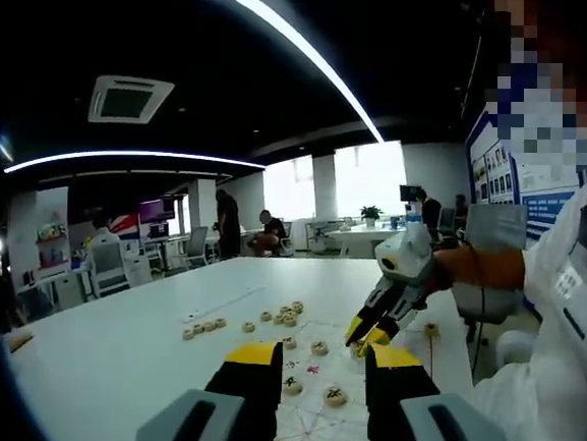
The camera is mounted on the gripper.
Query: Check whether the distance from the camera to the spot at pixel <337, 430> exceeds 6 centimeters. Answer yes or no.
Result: Yes
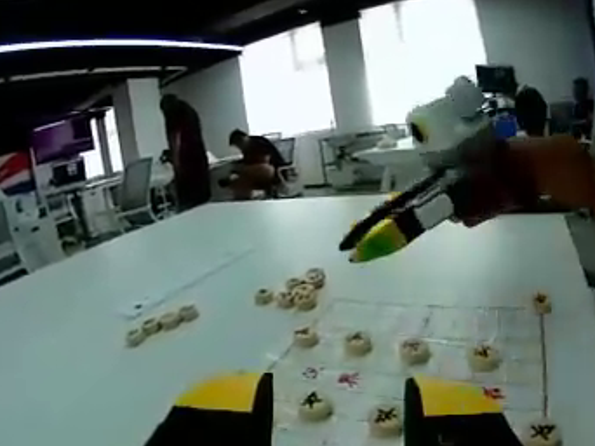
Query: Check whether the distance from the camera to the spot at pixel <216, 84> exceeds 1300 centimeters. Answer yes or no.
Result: No
